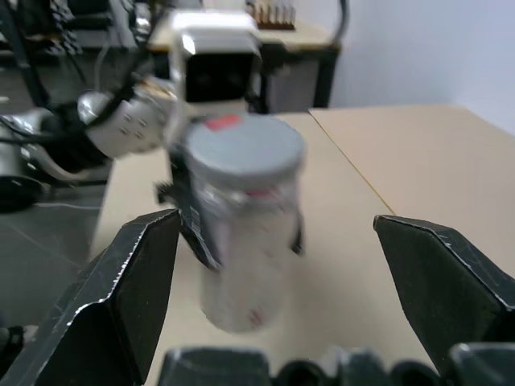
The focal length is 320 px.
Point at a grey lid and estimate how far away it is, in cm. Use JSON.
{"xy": [235, 152], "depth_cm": 12.7}
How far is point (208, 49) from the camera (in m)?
0.165
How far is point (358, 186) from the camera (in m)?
0.498
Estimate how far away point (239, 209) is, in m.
0.123
